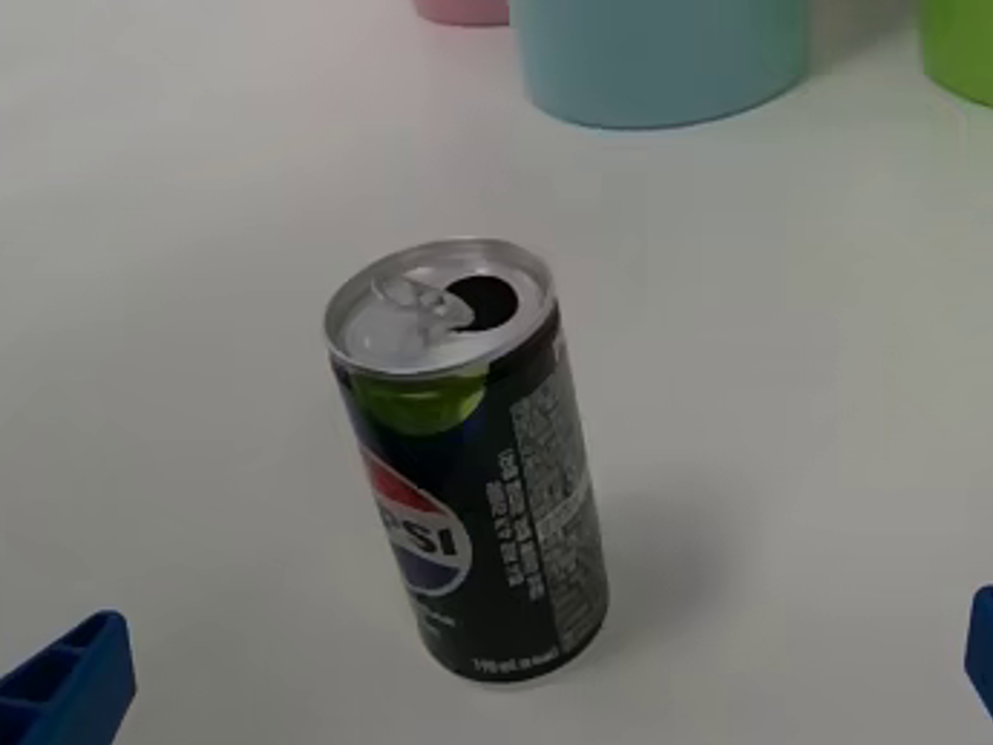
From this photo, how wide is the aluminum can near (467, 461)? 2.0 inches
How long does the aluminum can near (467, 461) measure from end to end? 4.4 inches
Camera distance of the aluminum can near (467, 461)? 9.5 inches
